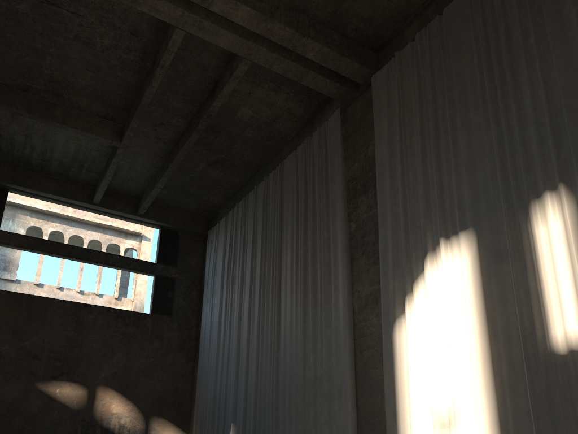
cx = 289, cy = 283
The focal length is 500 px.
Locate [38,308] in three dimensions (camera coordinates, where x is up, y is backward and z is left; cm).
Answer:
(-72, -1445, 729)

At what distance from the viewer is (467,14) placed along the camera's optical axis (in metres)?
8.19

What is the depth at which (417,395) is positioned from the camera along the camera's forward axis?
24.8ft

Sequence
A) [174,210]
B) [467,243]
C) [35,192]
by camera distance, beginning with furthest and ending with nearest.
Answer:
[174,210] > [35,192] > [467,243]

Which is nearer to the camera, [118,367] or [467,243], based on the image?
[467,243]

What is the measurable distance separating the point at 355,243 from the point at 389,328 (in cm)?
223

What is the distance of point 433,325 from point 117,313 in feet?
36.4

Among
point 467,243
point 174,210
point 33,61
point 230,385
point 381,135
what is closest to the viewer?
point 467,243

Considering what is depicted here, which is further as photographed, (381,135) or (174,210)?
(174,210)

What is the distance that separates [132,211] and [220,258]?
351 centimetres

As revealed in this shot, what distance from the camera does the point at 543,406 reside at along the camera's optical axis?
5872mm

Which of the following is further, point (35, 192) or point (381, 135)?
point (35, 192)

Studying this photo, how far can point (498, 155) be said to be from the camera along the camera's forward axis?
7.01m

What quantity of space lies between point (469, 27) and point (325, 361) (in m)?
6.31

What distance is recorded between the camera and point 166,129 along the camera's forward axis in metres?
13.1

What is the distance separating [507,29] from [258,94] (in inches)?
235

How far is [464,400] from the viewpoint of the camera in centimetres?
683

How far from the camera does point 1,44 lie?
1050 centimetres

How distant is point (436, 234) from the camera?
788 cm

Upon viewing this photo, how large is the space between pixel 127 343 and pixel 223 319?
3291mm

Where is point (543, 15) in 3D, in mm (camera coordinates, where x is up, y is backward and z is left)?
(3758, -6947, -3561)

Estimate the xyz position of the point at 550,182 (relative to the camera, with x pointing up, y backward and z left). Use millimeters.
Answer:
(1286, -6300, -3323)

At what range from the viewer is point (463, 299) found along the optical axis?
23.5 feet
